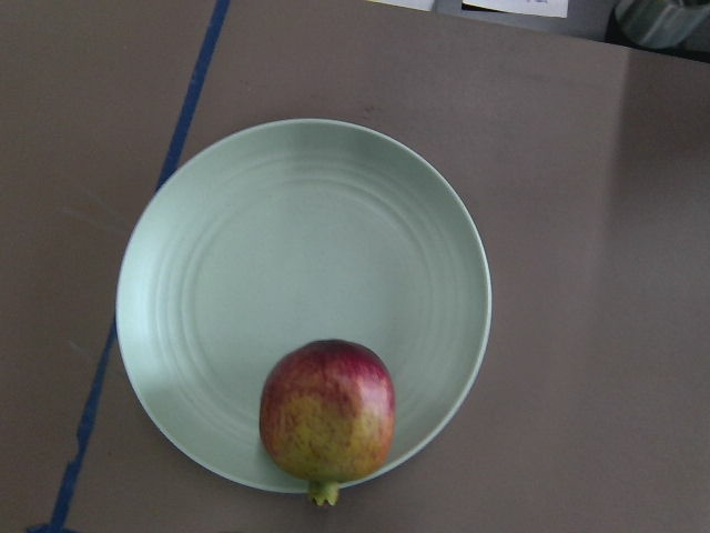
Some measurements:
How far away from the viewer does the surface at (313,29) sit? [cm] The camera is 36.9 centimetres from the surface at (313,29).
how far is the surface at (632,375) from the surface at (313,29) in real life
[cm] Looks like 31.8 centimetres.
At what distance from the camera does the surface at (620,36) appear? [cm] Approximately 36.5 centimetres.
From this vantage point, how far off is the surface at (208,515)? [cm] Looks like 32.5 centimetres.
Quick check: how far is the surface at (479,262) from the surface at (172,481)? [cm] I get 23.9 centimetres.
